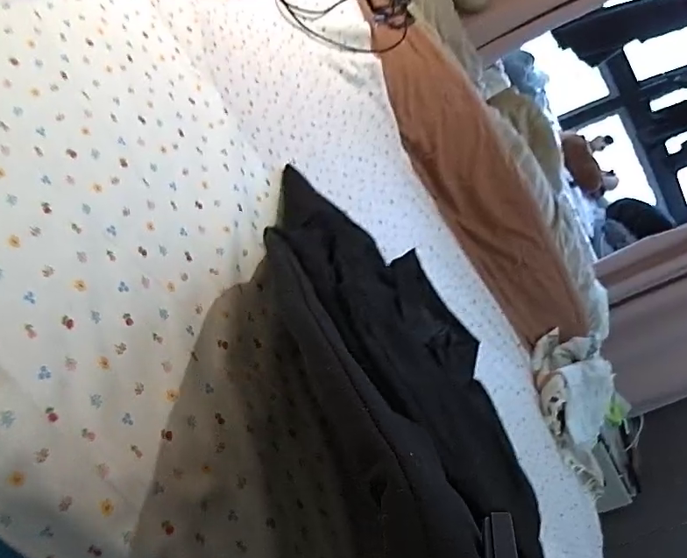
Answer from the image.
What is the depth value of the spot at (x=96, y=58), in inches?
I'd estimate 14.3 in.
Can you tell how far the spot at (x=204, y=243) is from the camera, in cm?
Looks like 39.0 cm.
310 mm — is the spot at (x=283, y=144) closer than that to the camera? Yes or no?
No
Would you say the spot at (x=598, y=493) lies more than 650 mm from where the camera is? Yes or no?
Yes
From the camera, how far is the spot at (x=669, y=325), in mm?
Close to 1825 mm.
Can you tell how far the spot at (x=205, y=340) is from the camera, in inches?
Somewhere near 13.6 in.
